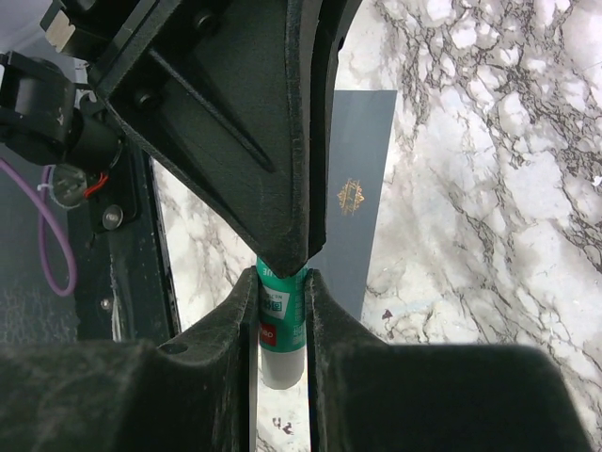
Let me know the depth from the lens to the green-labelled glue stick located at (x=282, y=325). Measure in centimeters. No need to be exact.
I'd estimate 14 cm.
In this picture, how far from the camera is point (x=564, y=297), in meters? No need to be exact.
Roughly 0.28 m from the viewpoint.
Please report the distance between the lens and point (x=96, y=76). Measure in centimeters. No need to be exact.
Depth: 11 cm.
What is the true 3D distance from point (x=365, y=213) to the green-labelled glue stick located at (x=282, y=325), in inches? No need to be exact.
My estimate is 9 in.
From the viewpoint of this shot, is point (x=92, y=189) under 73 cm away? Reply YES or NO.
YES.
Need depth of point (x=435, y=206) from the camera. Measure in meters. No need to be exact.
Its depth is about 0.32 m.
